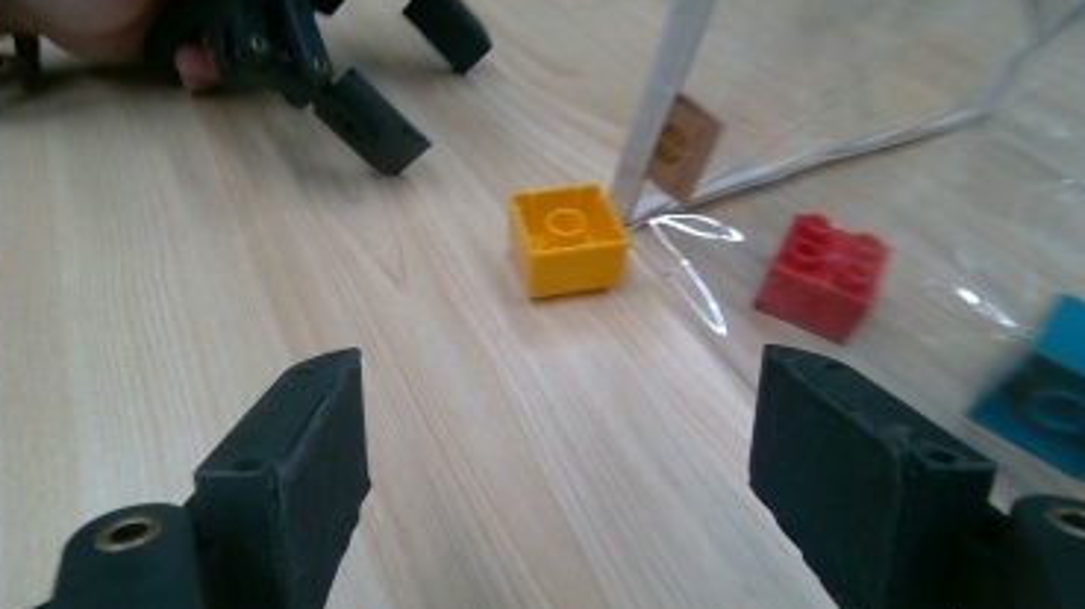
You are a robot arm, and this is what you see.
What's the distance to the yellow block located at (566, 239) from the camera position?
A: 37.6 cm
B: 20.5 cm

B: 20.5 cm

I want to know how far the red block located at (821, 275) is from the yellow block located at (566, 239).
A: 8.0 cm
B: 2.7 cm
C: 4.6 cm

A: 8.0 cm

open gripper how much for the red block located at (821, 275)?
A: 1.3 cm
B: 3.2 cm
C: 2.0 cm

B: 3.2 cm

